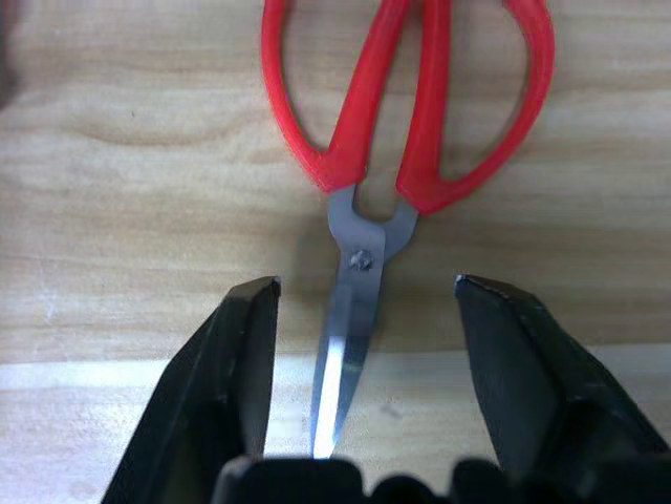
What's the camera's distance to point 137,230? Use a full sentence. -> Seen from the camera, point 137,230 lies at a depth of 123 mm.
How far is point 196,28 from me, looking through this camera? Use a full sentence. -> Point 196,28 has a depth from the camera of 128 mm.
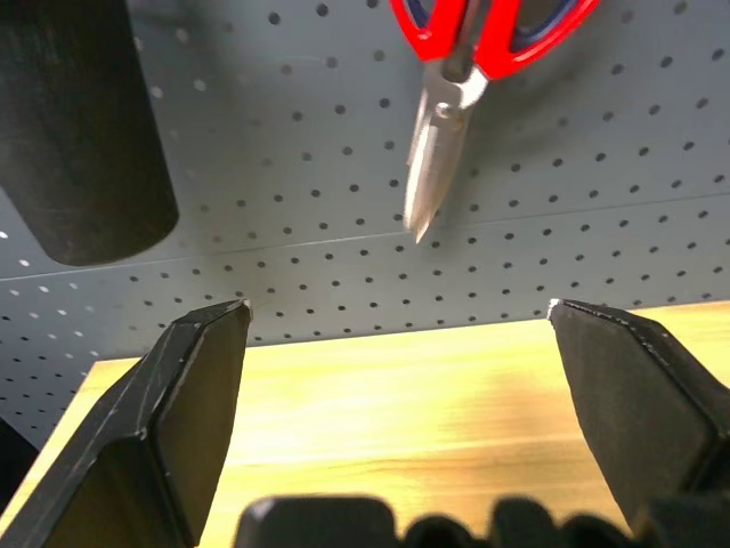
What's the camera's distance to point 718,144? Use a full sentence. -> Seen from the camera, point 718,144 lies at a depth of 241 mm.
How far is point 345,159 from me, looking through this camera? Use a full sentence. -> Point 345,159 has a depth from the camera of 252 mm.
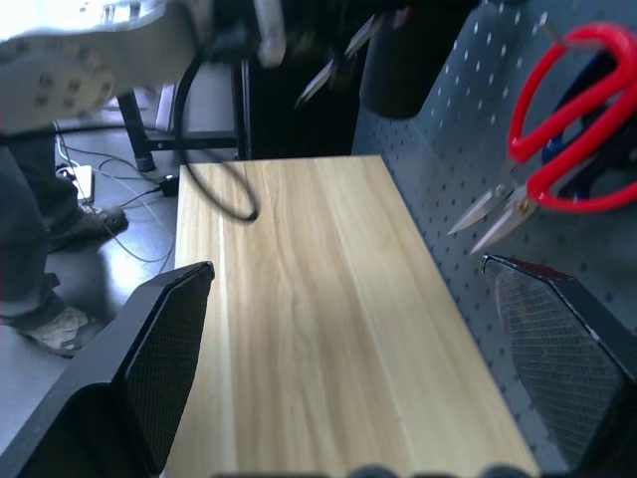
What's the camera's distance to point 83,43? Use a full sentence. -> Seen from the camera, point 83,43 lies at a depth of 174 mm.
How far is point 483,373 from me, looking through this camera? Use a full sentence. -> Point 483,373 has a depth from the camera of 362 mm.
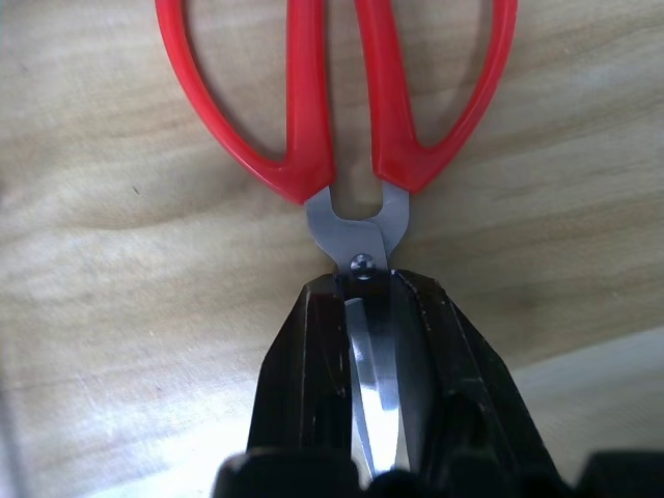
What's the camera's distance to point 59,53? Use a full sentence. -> Seen from the camera, point 59,53 lies at a depth of 107 mm.
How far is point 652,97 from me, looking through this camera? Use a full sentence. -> Point 652,97 has a depth from the camera of 112 mm.
